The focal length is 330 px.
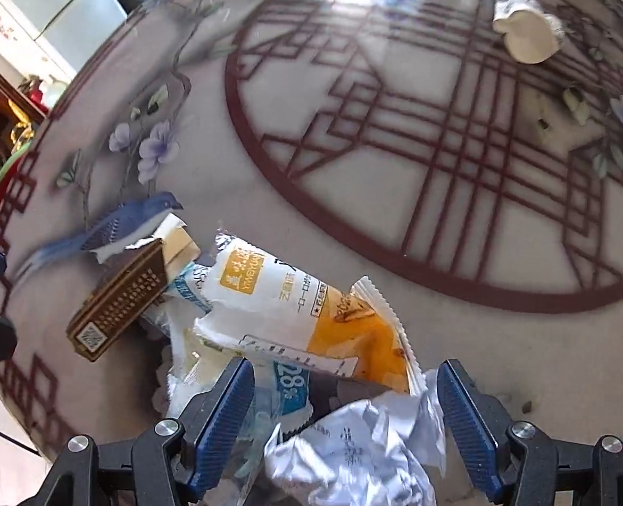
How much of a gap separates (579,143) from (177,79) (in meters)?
0.317

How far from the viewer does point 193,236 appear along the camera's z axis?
0.619ft

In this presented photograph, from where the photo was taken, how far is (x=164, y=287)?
15.6cm

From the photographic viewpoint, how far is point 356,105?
7.73 inches

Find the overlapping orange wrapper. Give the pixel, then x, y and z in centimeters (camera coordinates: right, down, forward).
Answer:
[320,322], at (0.3, 2.6, 12.1)

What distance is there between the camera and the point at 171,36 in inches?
10.39

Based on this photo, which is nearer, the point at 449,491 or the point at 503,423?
the point at 503,423

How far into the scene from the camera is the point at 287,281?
12.3 centimetres

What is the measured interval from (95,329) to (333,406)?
128 mm

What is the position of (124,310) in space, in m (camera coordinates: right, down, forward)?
(-0.096, 0.027, 0.146)

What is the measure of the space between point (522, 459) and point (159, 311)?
174 mm

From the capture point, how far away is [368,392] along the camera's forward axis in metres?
0.149

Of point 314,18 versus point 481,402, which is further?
point 314,18

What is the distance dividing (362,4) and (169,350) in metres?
0.313

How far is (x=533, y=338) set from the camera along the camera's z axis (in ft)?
0.462

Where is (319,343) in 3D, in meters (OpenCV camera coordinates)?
(0.003, 0.034, 0.121)

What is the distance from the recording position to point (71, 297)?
196 mm

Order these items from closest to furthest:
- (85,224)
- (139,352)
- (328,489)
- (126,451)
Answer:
(126,451) < (328,489) < (139,352) < (85,224)

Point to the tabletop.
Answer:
[554,354]
